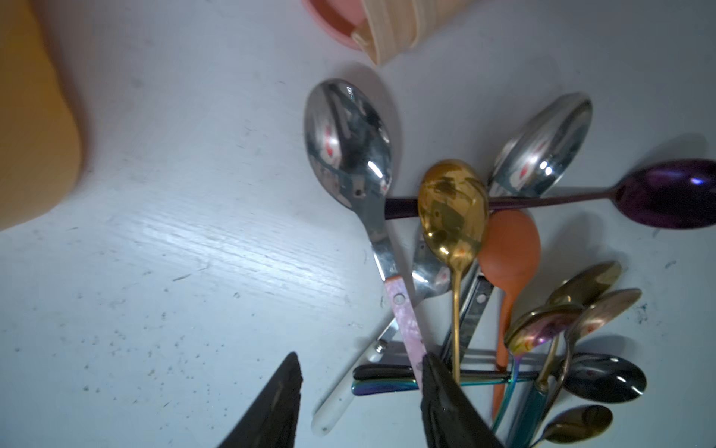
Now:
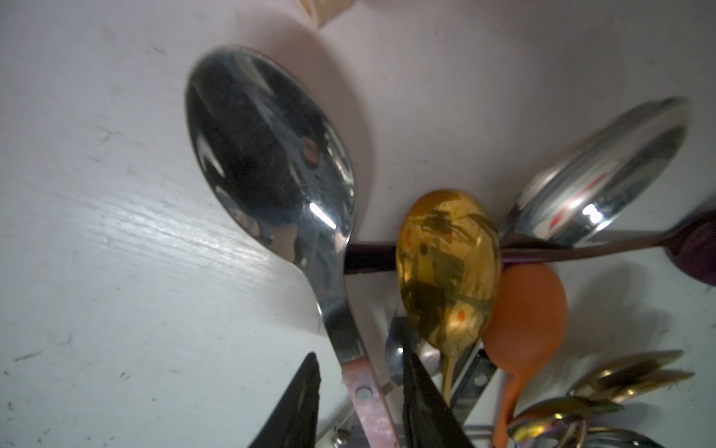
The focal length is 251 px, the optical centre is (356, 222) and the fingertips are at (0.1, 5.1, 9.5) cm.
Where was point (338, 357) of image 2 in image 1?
[382, 273]
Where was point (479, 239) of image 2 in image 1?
[475, 199]
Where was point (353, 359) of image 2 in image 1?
[391, 275]
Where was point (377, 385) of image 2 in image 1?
[408, 294]
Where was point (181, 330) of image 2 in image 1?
[276, 262]
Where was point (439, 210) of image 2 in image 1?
[446, 177]
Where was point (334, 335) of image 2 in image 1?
[379, 255]
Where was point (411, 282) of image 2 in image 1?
[429, 229]
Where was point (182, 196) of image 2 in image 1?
[287, 168]
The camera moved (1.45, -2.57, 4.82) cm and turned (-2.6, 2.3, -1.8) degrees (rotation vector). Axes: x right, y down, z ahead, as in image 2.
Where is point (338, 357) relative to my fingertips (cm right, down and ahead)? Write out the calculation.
Match in image 1: (382, 273)
Lens distortion: small
Without the rotation = (382, 273) rotated by (2.6, -2.3, 1.8) degrees = (370, 262)
Parallax in y = 262 - 357 = -95 px
Pixels from centre = 262 - 222 = 40 px
Depth = (focal length * move down - pixels from centre * move ahead) / parallax = (251 * (-2.57) - 40 * 4.82) / (-95) = (-645.07 - 192.8) / (-95) = -837.87 / (-95) = 8.8 cm
Right of the camera ~ -0.6 cm
Down from the camera ~ 4.4 cm
Offset = (right, down, depth) - fingertips = (-0.6, 4.4, 8.8) - (0.1, 5.1, 9.5) = (-0.7, -0.7, -0.7) cm
Between the fingers? yes
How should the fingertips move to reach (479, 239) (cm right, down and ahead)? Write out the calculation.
Match in image 1: (475, 199)
Lens distortion: small, but non-square pixels can throw off triangulation
Depth ~ 8.4 cm
Right of the camera = (x - centre x) * depth / focal length = (479 - 356) * 8.4 / 251 = 4.1 cm
Down from the camera = (y - centre y) * depth / focal length = (239 - 222) * 8.4 / 251 = 0.6 cm
Offset = (right, down, depth) - fingertips = (4.1, 0.6, 8.4) - (0.1, 5.1, 9.5) = (4.0, -4.5, -1.1) cm
Between the fingers? no
